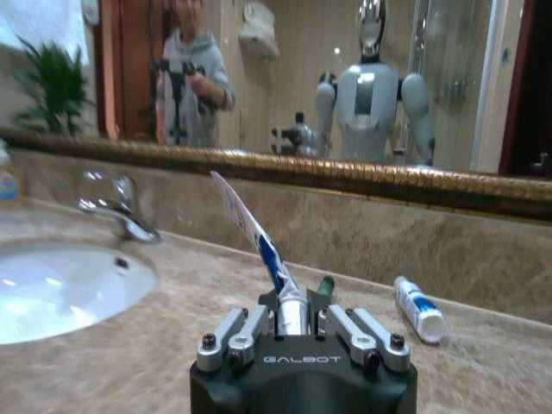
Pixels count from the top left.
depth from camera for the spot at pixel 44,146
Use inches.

35.9 inches.

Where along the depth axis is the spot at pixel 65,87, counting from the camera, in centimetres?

About 115.0 centimetres.

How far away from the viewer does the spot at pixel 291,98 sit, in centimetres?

That's 307.4 centimetres.

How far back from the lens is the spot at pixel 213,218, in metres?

It's 0.689 metres away.

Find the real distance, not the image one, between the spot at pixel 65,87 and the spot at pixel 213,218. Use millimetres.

~949 millimetres

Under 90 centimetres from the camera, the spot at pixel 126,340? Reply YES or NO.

YES

